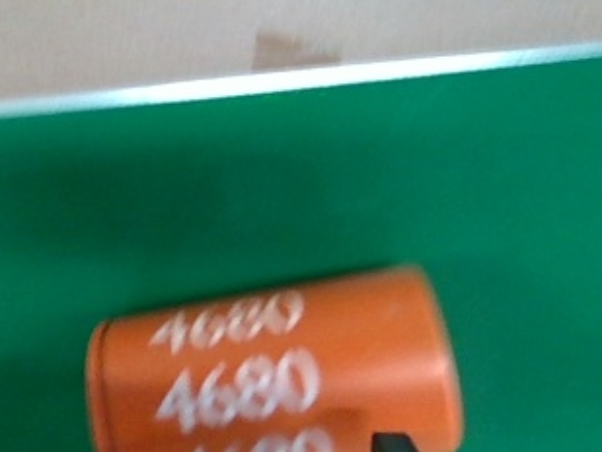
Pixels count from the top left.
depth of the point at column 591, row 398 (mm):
212
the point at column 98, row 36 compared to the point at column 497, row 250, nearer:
point at column 497, row 250
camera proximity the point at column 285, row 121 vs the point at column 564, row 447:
point at column 285, row 121
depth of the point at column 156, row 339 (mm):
179
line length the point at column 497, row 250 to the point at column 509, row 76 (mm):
44
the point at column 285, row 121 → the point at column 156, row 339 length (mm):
62
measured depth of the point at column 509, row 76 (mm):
189
